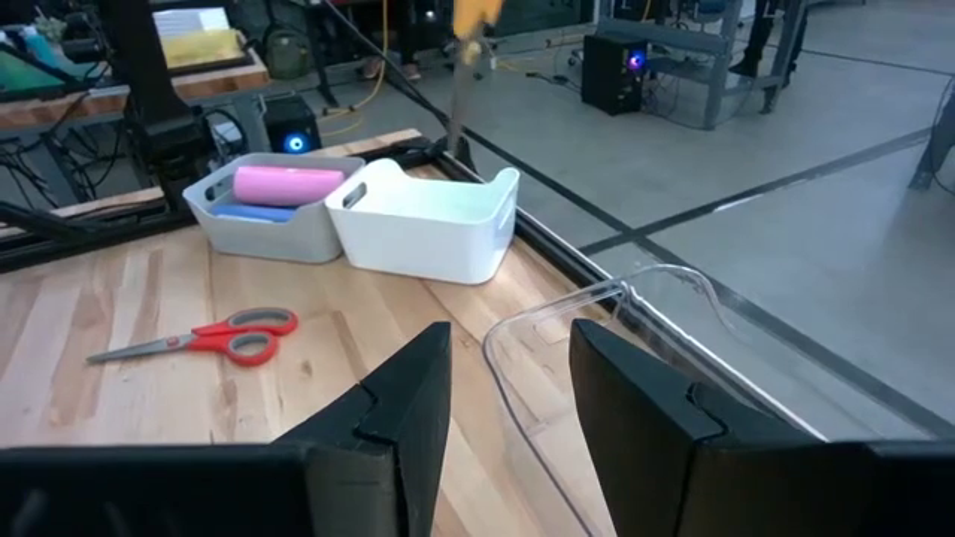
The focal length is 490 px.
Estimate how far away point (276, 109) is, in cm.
231.7
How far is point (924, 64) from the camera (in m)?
3.493
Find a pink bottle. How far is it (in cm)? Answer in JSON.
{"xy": [287, 187], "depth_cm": 61.6}
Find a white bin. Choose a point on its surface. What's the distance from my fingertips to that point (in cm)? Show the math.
Where the fingertips would meet: at (522, 350), depth ≈ 10.9 cm
White bin: at (426, 228), depth ≈ 49.5 cm
Forward = object depth - fingertip depth = 49.5 - 10.9 = 38.6 cm
Right of the fingertips ≈ -6.1 cm
Down from the fingertips ≈ -5.7 cm
Distance = √(forward² + right² + down²) = √(38.6² + (-6.1)² + (-5.7)²) = 39.5 cm
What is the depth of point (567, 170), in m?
2.706
